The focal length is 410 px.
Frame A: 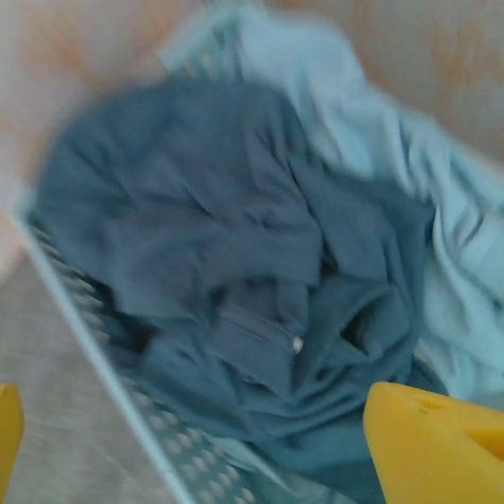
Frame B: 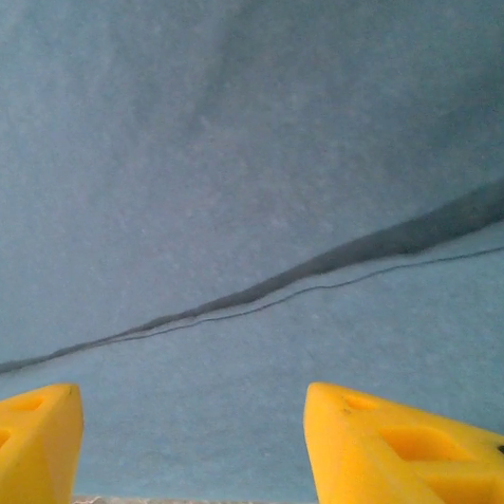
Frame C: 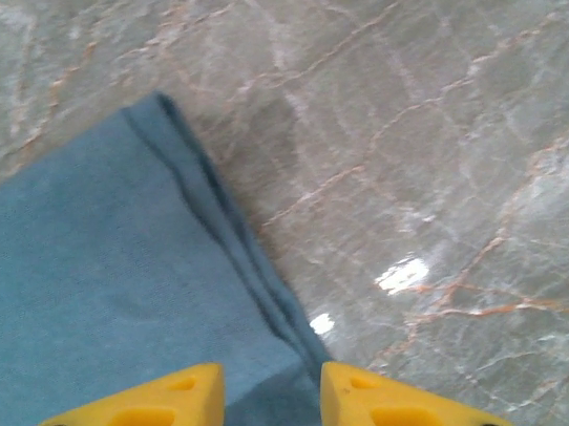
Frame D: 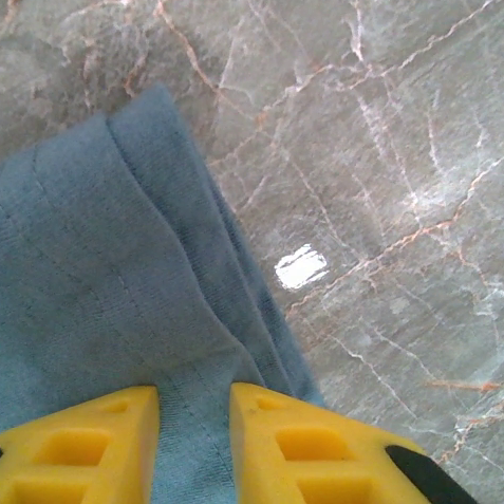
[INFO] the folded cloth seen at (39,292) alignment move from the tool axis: Left 1.1 inches, up 1.3 inches.
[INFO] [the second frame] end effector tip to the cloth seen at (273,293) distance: 3.4 inches.
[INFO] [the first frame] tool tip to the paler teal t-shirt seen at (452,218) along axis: 4.1 inches.
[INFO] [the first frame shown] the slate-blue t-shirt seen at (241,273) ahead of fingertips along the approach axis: 4.9 inches.
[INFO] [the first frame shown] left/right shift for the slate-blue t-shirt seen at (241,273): Right 1.0 inches.
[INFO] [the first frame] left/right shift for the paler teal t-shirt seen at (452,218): Right 4.7 inches.
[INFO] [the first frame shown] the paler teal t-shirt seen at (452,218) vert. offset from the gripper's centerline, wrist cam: Up 0.1 inches.
